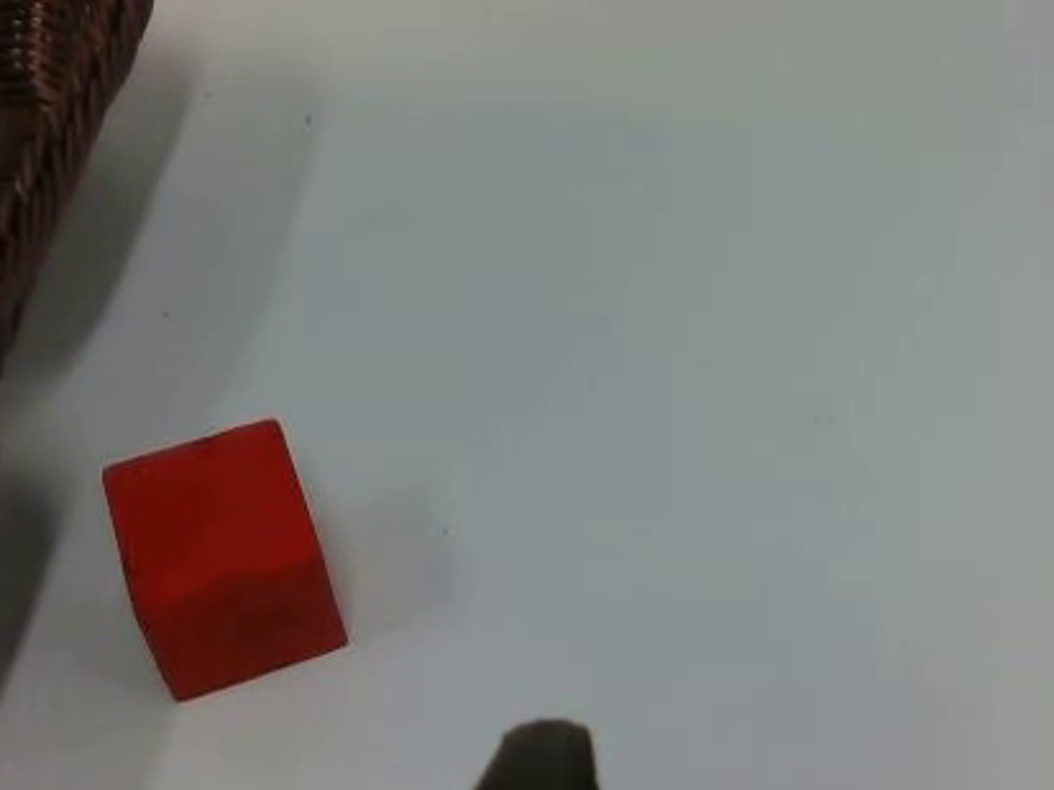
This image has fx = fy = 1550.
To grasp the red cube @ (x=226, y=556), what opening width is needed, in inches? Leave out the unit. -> 1.9
